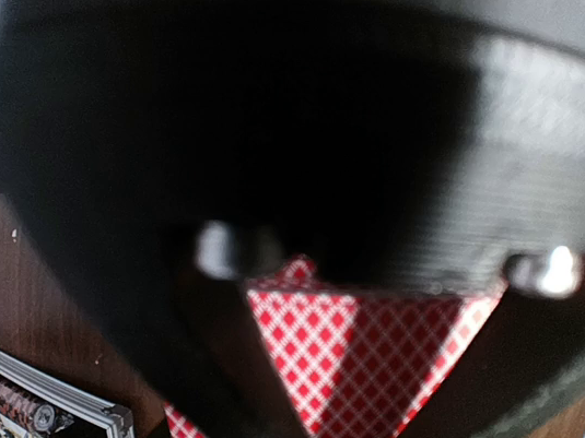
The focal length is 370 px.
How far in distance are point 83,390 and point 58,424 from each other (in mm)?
45

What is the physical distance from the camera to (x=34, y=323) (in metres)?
0.275

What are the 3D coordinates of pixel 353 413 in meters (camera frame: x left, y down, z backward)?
(-0.011, 0.038, -0.064)

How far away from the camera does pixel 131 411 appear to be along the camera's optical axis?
0.259 metres

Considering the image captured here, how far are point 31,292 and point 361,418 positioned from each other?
330 millimetres

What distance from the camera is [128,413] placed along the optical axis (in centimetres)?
24.3

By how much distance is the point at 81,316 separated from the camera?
26.4 cm

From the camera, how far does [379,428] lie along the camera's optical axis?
0.063 m

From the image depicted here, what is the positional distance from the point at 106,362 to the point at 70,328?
44 mm

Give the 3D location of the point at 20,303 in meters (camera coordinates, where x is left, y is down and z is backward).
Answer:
(0.259, 0.077, -0.278)

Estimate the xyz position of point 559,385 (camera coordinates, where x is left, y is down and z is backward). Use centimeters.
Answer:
(-2.8, 1.8, -2.9)

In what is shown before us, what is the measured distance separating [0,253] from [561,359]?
403 mm

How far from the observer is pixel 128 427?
9.44 inches

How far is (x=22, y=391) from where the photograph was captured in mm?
242

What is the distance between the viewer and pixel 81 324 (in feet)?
0.868

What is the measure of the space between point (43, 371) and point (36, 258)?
0.110m

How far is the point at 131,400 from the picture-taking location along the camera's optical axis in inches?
10.18
